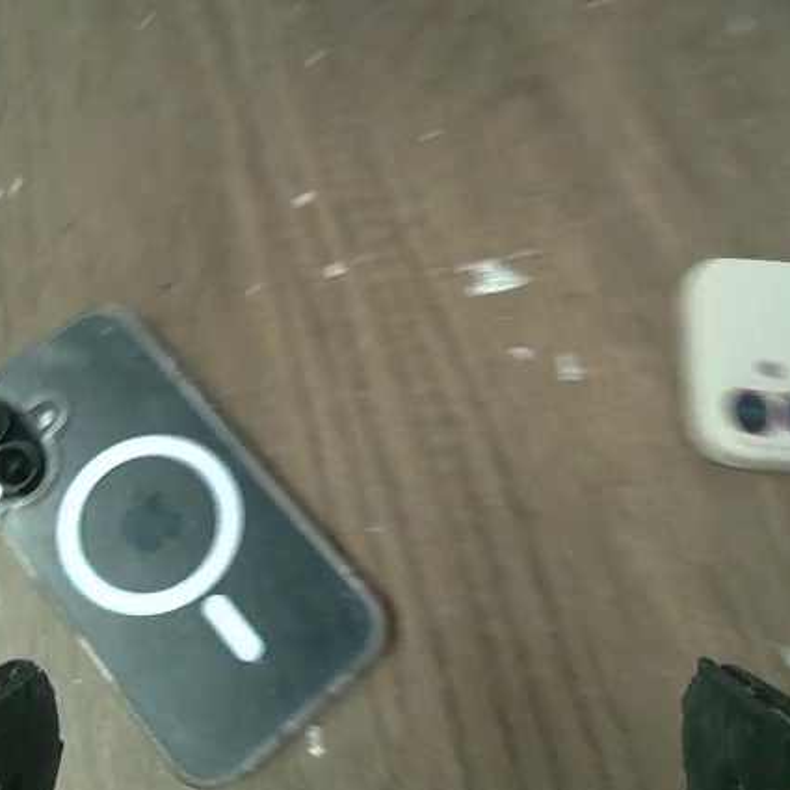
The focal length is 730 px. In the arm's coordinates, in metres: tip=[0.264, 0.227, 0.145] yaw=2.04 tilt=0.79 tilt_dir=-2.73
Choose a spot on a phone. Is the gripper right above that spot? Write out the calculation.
Phone: pixel (209, 603)
Going straight down, the gripper lands at: (348, 709)
Error right in the image ~ -0.042 m
Error up in the image ~ 0.030 m
Image right, in the arm's axes = (cos(yaw), sin(yaw)) = (cos(2.04), sin(2.04)) = (-0.452, 0.892)
Image up, in the arm's axes = (-sin(yaw), cos(yaw)) = (-0.892, -0.452)
Move = error right * image right + error up * image up = -0.042 * (-0.452, 0.892) + 0.030 * (-0.892, -0.452) = (-0.008, -0.051) m
New position = tip + move = (0.264, 0.227) + (-0.008, -0.051) = (0.256, 0.176) m
Length of the move = sqrt((-0.008)**2 + (-0.051)**2) = 0.052 m
Lined up (within 0.02 m)? 0.052 >= 0.02, so no
